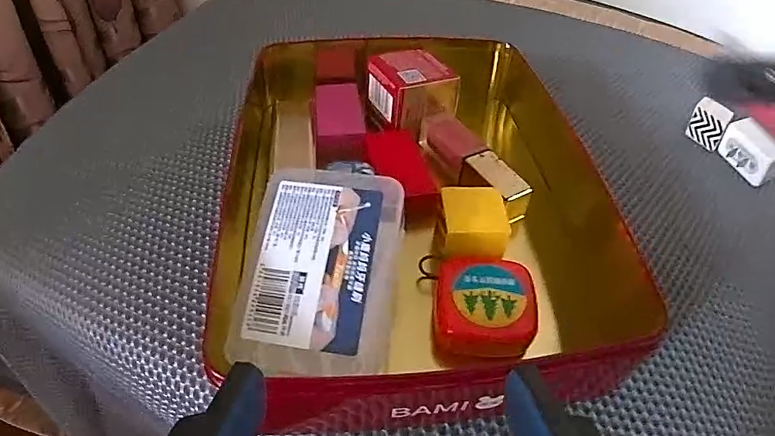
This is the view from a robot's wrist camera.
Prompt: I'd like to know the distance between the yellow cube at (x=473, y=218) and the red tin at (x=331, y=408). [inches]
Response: 4.2 inches

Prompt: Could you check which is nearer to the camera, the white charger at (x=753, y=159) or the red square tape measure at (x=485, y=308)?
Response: The red square tape measure

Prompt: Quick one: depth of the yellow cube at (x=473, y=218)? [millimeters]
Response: 215 millimeters

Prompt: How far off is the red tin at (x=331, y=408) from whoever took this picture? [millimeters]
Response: 155 millimeters

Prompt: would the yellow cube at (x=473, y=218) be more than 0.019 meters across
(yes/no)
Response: Yes

